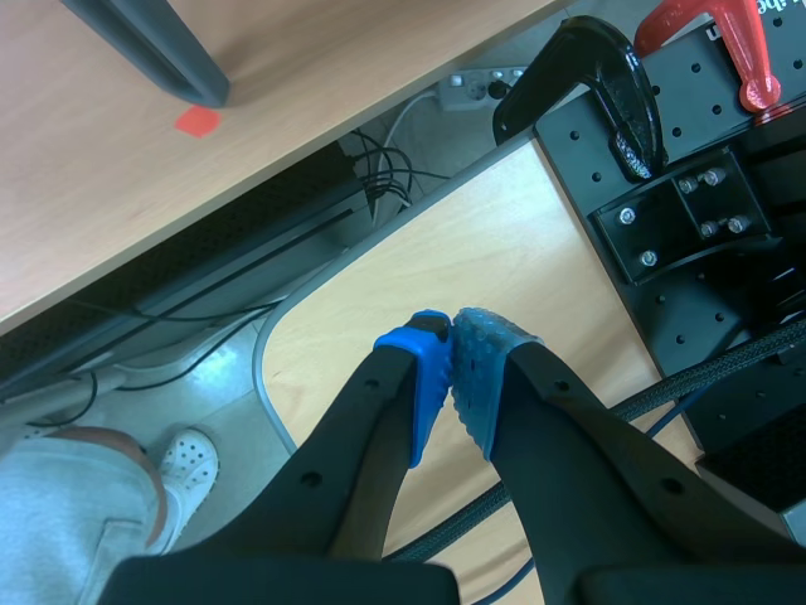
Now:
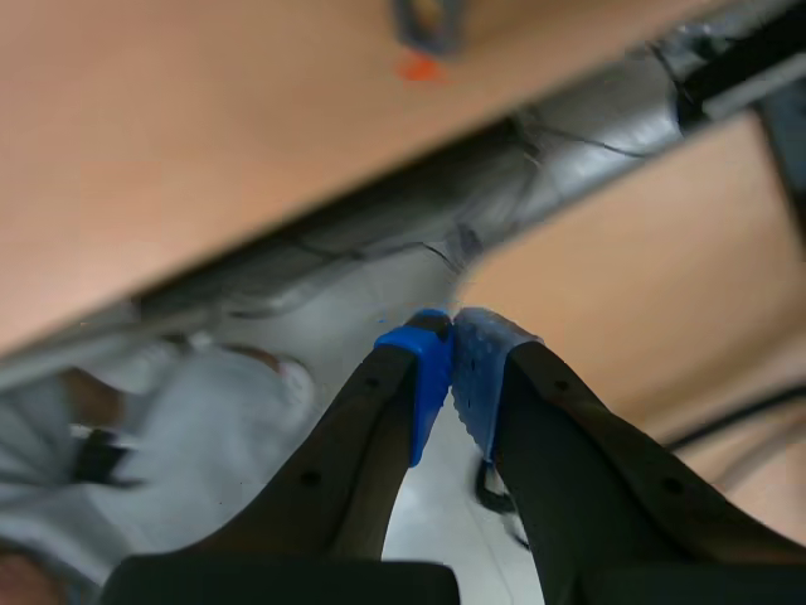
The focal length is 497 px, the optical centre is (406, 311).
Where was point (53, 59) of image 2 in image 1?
out of view
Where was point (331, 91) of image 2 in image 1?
[109, 150]
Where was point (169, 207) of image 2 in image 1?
out of view
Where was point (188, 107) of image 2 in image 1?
out of view
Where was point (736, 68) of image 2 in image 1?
[529, 98]
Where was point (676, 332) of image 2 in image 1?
hidden
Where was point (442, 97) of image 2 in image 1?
[229, 148]
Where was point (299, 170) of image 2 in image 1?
[83, 237]
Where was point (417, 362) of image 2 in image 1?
on the gripper
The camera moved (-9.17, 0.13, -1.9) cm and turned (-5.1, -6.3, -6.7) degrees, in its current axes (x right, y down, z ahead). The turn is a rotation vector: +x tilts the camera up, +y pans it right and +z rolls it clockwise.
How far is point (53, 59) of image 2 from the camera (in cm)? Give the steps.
In image 1: out of view, so can't triangulate
Estimated depth ~ 36.2 cm
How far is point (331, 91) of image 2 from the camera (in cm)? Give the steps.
In image 1: (109, 150)
Lens distortion: small
Corrected for the turn = (109, 150) rotated by (5.1, 6.3, 6.7) degrees = (192, 80)
Disparity in x = 192 - 331 = -139 px
Pixels from centre = 192 - 406 = -214 px
Depth = (focal length * move right - pixels from centre * move ahead) / disparity = (497 * (-9.17) - (-214) * (-1.9)) / (-139) = (-4557.49 - 406.6) / (-139) = -4964.09 / (-139) = 35.7 cm
